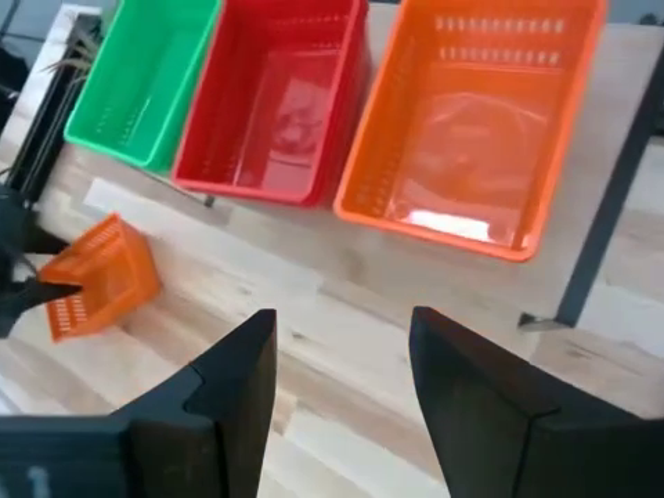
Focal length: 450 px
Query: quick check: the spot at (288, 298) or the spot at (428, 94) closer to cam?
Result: the spot at (428, 94)
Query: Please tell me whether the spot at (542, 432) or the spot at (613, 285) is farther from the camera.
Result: the spot at (613, 285)
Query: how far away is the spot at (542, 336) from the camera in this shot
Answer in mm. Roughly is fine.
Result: 428 millimetres
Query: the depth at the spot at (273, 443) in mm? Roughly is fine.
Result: 486 millimetres
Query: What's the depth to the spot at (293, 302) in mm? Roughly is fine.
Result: 519 millimetres
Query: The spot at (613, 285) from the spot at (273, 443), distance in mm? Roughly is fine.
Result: 372 millimetres
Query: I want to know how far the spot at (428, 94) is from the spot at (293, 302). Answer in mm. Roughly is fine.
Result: 272 millimetres
